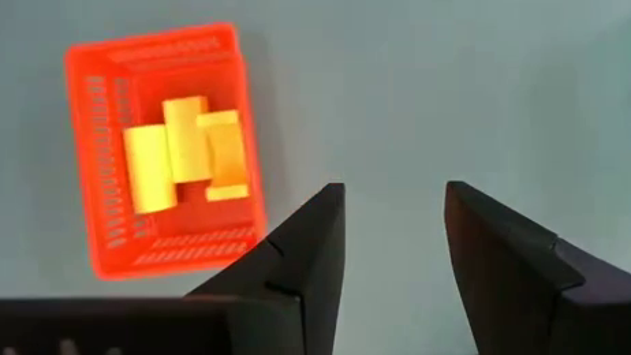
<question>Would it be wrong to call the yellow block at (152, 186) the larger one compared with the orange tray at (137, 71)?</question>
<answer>yes</answer>
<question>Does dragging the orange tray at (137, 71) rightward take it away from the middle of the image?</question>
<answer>no</answer>
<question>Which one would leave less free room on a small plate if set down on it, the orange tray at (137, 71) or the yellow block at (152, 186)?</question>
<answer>the orange tray</answer>
